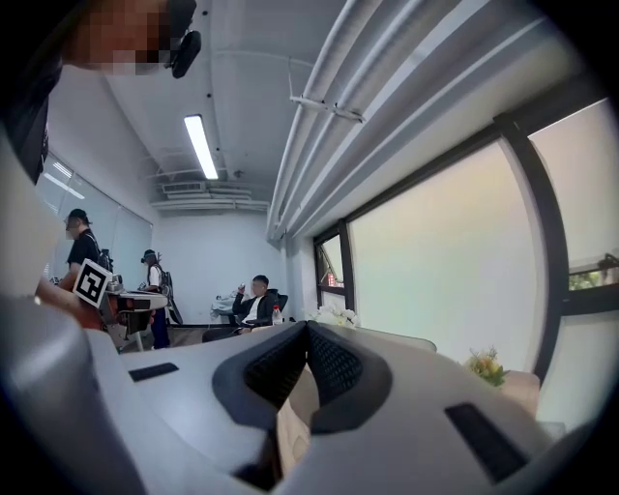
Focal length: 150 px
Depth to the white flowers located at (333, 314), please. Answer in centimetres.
Roughly 42.1cm
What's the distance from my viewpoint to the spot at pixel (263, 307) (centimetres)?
Roughly 151.9cm
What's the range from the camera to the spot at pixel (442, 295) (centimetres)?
Roughly 71.8cm
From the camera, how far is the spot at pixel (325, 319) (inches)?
Roughly 16.1in
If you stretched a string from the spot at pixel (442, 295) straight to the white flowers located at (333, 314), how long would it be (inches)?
Roughly 32.8in
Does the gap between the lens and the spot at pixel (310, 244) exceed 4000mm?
No
